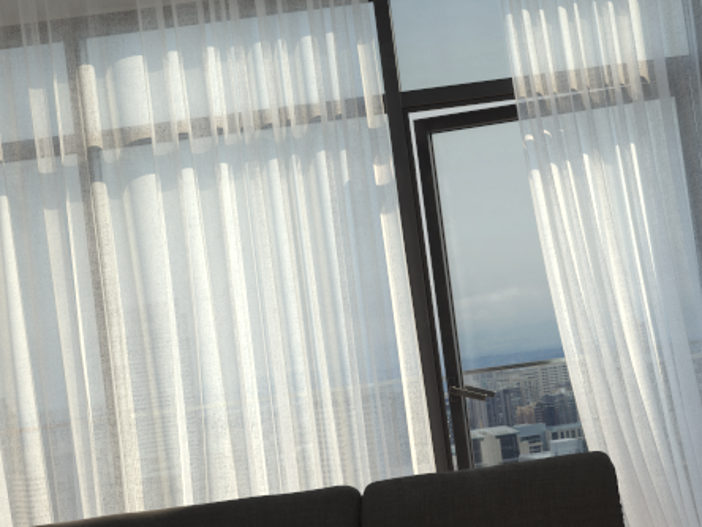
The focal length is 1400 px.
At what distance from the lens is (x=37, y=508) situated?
5348mm

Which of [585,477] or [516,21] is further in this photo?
[516,21]

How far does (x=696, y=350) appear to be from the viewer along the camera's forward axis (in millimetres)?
4939

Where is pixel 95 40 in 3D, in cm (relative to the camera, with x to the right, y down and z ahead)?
(-92, -81, 526)

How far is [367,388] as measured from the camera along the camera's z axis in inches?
204

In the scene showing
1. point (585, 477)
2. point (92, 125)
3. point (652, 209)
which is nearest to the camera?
point (585, 477)

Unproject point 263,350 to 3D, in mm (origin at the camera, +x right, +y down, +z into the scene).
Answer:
(-314, 316, 5172)

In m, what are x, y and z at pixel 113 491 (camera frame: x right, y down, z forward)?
(-0.85, 0.82, 5.19)

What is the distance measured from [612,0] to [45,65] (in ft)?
6.97

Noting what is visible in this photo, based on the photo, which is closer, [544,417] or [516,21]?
[516,21]

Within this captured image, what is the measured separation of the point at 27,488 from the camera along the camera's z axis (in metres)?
5.34

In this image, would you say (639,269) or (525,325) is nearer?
(639,269)

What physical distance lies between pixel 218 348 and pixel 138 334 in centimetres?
29

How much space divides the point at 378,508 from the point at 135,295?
1.95 metres

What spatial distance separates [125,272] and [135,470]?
2.33 ft

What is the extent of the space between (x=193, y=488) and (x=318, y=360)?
2.10ft

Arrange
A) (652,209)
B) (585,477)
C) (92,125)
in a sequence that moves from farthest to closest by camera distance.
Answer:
(92,125) > (652,209) > (585,477)

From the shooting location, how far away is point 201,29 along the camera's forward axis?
17.2 feet

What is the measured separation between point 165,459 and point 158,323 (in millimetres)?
498

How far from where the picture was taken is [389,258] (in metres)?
5.09

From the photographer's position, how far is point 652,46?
4.99 m

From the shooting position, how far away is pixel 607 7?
198 inches

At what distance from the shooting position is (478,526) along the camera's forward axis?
341cm
